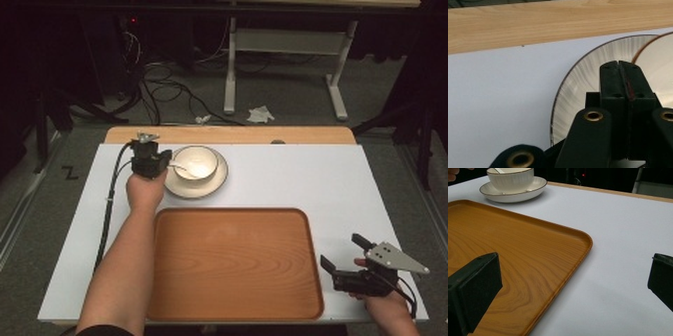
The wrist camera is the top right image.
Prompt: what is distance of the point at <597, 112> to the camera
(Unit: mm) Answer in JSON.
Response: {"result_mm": 74}

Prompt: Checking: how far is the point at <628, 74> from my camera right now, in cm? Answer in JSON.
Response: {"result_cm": 9.8}

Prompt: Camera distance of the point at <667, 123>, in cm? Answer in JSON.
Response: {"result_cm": 6.6}

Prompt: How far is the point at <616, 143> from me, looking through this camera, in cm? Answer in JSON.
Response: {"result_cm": 8.3}

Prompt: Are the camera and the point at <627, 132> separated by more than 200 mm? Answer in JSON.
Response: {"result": false}

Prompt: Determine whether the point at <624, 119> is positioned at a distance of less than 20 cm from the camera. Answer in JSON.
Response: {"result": true}

